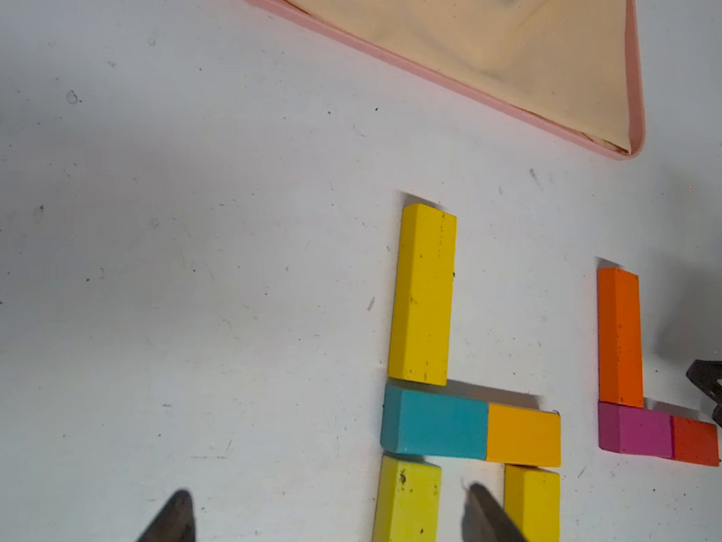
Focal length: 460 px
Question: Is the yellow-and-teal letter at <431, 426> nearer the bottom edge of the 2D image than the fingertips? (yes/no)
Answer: no

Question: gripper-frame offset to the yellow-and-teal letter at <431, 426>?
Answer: right: 55 millimetres, down: 98 millimetres, forward: 111 millimetres

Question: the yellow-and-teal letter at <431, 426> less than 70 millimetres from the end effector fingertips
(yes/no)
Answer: no

